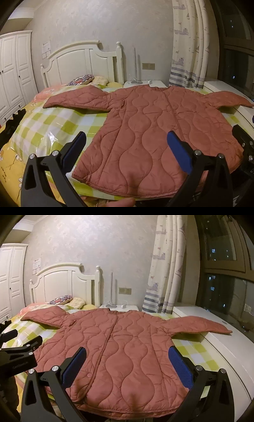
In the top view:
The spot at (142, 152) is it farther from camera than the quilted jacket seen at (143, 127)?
no

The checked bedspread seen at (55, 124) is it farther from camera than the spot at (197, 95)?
no

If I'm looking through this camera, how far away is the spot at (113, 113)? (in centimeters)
around 38.2 centimeters

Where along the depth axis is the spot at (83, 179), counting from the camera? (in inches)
around 6.6 inches

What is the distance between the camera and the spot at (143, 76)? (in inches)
around 53.0 inches

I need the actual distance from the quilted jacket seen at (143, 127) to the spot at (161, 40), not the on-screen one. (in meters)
around 1.281 meters

